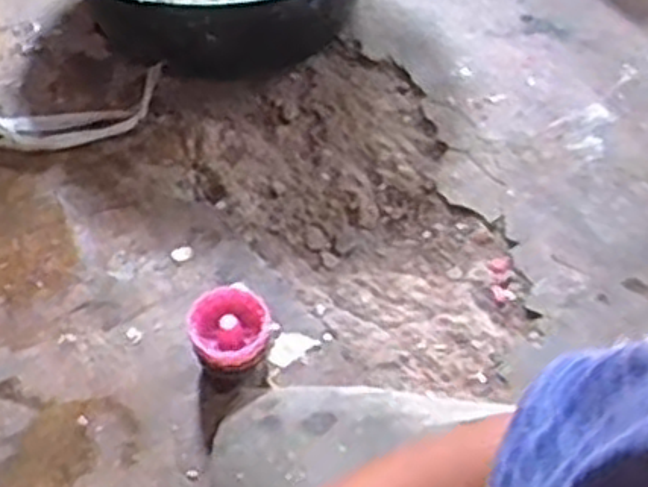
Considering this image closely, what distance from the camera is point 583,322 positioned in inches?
34.35

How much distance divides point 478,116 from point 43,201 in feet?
1.491

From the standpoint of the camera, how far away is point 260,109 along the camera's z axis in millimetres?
1022

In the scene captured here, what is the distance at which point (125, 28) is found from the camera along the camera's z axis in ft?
3.331

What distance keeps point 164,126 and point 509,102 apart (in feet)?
1.190

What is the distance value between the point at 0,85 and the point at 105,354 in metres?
0.375

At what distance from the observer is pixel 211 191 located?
95.2 centimetres

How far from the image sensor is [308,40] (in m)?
0.981

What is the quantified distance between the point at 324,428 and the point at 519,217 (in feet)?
1.062

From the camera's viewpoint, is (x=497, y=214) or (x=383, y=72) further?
(x=383, y=72)

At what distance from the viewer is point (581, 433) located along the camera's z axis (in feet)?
1.173

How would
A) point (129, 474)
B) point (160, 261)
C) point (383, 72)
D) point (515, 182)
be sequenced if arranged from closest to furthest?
point (129, 474) → point (160, 261) → point (515, 182) → point (383, 72)

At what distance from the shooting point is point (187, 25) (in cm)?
92.7

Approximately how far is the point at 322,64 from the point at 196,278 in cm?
33.2

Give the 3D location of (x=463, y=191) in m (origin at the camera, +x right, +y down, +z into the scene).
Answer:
(0.135, -0.052, 0.965)

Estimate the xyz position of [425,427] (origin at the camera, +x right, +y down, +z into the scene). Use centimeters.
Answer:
(7.0, 12.9, 71.7)

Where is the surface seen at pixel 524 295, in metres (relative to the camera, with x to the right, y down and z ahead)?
(0.176, 0.044, 0.896)

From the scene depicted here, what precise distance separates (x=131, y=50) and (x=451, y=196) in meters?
0.376

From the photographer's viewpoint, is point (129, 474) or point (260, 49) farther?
point (260, 49)

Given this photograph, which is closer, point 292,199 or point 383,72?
point 292,199

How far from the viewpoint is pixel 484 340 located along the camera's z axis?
87.4 cm

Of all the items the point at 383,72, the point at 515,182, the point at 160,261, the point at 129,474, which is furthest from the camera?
the point at 383,72

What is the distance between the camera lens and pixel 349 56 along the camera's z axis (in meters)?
1.081
